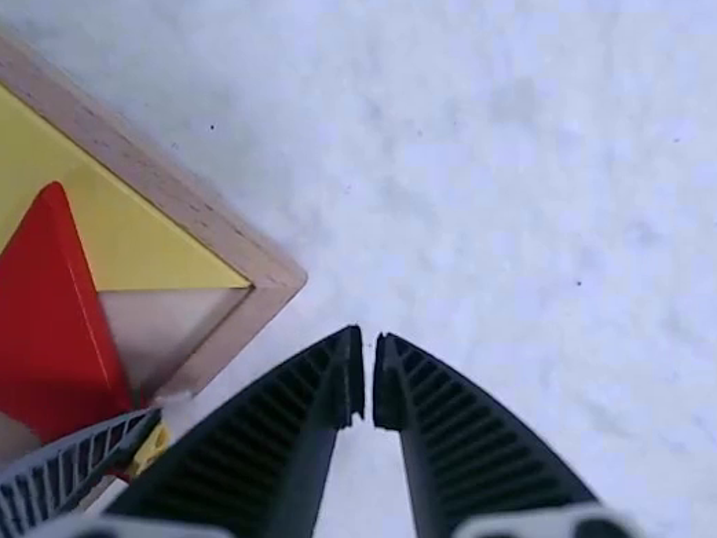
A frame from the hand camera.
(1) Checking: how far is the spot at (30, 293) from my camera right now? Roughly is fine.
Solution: Approximately 168 mm
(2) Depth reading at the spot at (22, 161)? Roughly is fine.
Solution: Approximately 160 mm
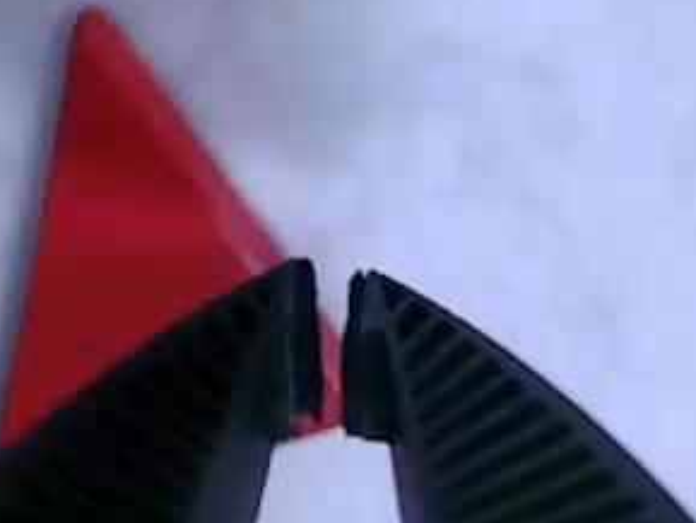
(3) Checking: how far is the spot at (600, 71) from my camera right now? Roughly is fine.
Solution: Approximately 125 mm
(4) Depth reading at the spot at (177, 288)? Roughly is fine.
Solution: Approximately 147 mm
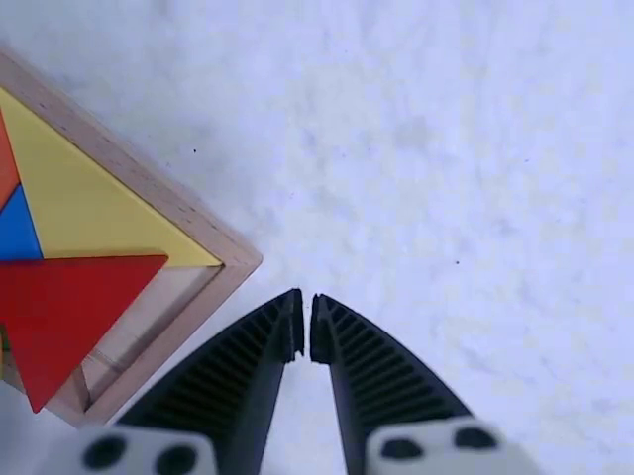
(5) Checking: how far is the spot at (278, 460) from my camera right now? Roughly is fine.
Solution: Approximately 218 mm
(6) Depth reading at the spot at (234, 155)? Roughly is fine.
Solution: Approximately 160 mm
